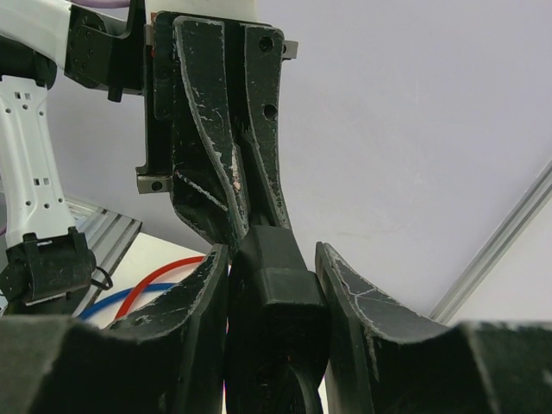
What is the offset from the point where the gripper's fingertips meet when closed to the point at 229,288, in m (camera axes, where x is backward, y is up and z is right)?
(0.025, -0.010, -0.015)

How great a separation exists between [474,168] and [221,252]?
731mm

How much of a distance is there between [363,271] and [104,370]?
2.756 ft

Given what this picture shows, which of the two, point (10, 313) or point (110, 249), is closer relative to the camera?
point (10, 313)

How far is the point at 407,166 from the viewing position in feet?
2.390

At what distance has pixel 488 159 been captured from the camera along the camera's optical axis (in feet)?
2.355

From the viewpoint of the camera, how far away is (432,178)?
0.739 metres

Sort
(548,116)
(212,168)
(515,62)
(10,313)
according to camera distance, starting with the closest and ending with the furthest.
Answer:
(212,168) → (10,313) → (515,62) → (548,116)

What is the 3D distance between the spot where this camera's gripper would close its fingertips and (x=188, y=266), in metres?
0.599

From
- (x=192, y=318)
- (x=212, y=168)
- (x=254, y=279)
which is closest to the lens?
(x=192, y=318)

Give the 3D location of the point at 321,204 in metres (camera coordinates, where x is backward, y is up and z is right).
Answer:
(-0.770, 0.004, 0.093)

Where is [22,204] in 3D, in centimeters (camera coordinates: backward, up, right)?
(-41.3, 0.2, -28.0)

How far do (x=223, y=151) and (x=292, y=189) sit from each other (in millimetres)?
592

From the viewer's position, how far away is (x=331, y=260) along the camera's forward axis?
119mm

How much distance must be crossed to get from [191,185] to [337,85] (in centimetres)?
53.3

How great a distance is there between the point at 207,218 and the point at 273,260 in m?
0.084

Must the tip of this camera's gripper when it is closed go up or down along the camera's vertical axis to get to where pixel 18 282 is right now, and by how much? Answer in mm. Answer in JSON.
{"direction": "down", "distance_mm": 67}

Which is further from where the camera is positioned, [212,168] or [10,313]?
[10,313]

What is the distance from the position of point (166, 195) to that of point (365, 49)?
463mm

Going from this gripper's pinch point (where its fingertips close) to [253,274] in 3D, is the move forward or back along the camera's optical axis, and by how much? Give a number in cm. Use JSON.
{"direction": "back", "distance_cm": 4.0}

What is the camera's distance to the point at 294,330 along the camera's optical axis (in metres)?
0.097

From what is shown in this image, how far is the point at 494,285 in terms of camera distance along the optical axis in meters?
0.778

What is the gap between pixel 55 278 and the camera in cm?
42.6

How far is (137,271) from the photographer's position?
2.162 ft

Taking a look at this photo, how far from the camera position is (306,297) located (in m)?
0.100

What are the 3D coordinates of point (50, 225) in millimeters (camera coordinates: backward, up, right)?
(-431, -21, -260)

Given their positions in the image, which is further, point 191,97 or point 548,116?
point 548,116
